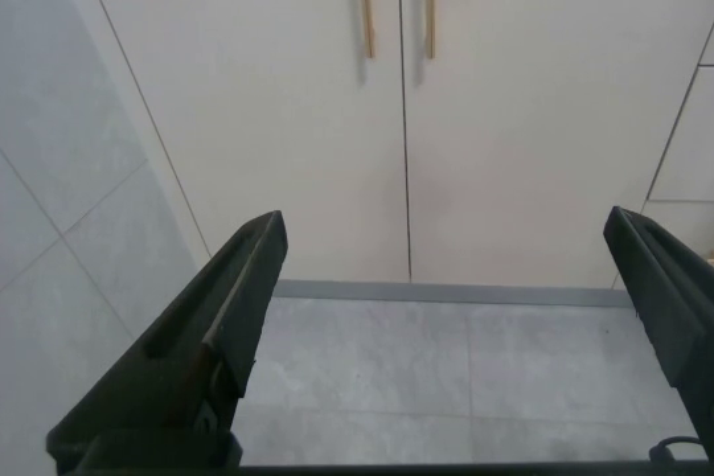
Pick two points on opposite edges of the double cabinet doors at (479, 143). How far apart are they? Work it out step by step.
Physical size ≈ 83.4 cm
Edges: (164, 143), (665, 143)
Size in the image = 665 - 164 = 501 px
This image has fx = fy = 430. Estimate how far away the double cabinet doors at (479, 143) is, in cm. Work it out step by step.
Depth = focal length × physical size / size in the image = 430 × 83.4 / 501 = 71.6 cm
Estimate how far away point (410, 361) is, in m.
0.937
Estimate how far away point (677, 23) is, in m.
0.577
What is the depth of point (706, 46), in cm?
59.7
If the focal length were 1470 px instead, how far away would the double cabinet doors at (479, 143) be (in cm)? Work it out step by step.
Depth = focal length × physical size / size in the image = 1470 × 83.4 / 501 = 244.7 cm
